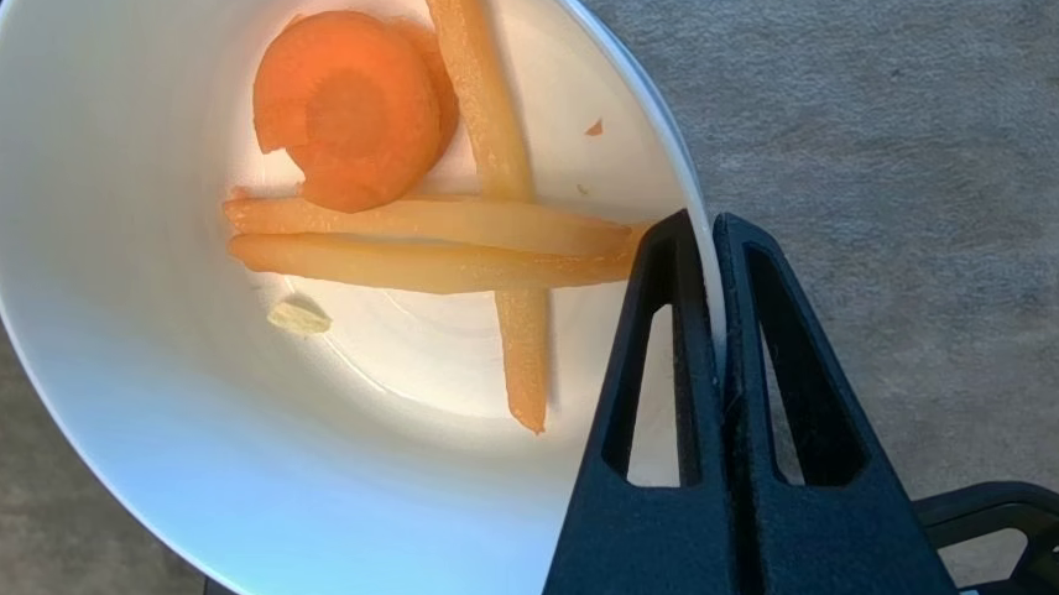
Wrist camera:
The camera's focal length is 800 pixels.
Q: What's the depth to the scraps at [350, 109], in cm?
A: 13.6
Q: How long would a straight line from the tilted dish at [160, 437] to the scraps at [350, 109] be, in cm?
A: 6.7
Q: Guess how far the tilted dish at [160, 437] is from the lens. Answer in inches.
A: 5.4
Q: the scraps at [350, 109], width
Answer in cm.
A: 3.4
